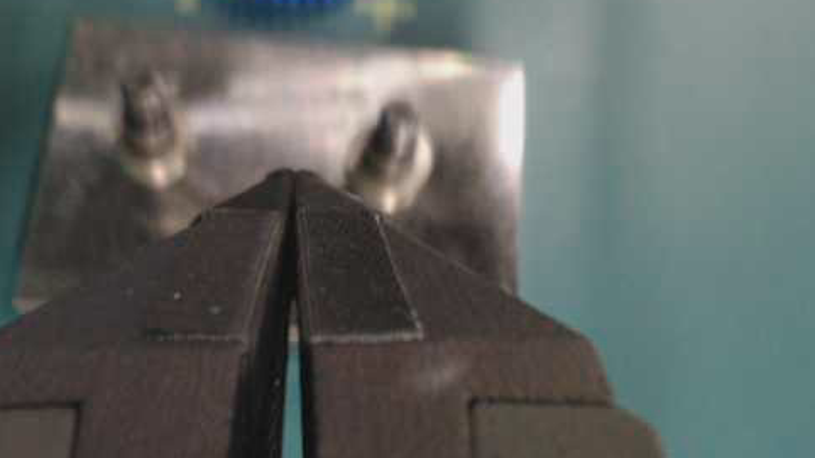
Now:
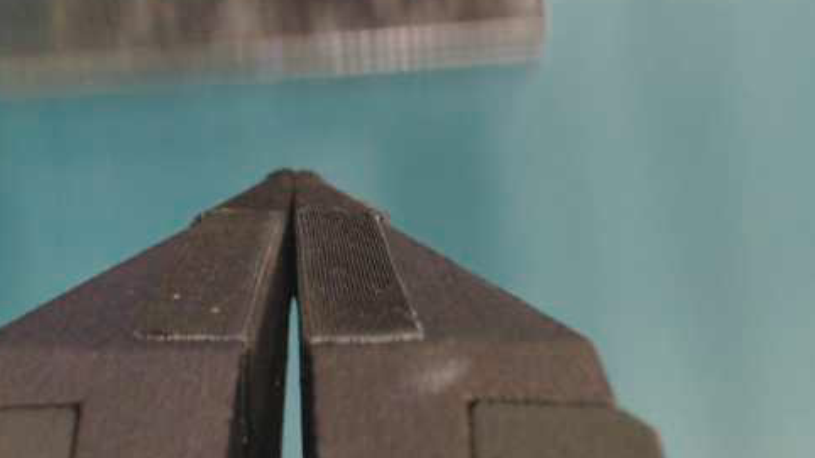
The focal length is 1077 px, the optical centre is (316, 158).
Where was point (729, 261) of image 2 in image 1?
out of view
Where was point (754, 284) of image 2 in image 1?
out of view
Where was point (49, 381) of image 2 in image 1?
on the gripper
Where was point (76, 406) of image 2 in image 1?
on the gripper
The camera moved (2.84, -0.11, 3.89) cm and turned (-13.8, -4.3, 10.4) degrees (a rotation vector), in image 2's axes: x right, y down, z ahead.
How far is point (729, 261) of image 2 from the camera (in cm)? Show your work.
Match in image 1: out of view, so can't triangulate
Estimated depth: about 28.1 cm
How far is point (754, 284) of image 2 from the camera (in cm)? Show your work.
Match in image 1: out of view, so can't triangulate
Estimated depth: about 28.0 cm
